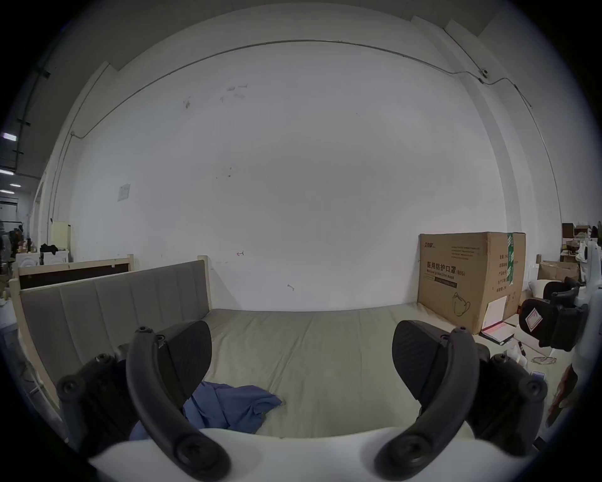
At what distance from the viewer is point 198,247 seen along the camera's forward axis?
1153 mm

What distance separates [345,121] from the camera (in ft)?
3.654

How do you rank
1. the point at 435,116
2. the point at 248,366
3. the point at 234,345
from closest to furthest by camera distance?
the point at 248,366 → the point at 234,345 → the point at 435,116

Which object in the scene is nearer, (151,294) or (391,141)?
(151,294)

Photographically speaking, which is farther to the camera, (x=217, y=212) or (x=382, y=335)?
(x=217, y=212)

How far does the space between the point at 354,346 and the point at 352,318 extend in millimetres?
309

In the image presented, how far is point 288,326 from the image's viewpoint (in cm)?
89.9

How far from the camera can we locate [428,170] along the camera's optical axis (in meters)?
1.081

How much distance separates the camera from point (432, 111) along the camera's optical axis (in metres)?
1.037

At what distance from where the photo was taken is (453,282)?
2.438ft

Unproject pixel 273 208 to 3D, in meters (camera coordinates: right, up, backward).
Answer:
(-0.182, 0.217, -1.137)

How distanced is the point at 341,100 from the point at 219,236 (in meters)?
1.413

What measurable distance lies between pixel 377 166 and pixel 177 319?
1552mm

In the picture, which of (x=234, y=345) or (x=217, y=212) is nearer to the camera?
(x=234, y=345)

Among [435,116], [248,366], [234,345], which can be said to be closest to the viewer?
[248,366]

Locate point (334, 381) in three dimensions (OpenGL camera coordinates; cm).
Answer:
(10.9, -45.6, -46.2)

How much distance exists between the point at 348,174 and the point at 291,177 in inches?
15.31

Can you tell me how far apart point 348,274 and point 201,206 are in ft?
3.744

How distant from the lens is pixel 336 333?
0.793 meters

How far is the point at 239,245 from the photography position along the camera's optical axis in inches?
45.04

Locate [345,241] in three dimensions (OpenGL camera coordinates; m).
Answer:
(0.284, 0.002, -1.126)

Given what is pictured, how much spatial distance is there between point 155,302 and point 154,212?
0.979 metres

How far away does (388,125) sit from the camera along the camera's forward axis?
1.096 m
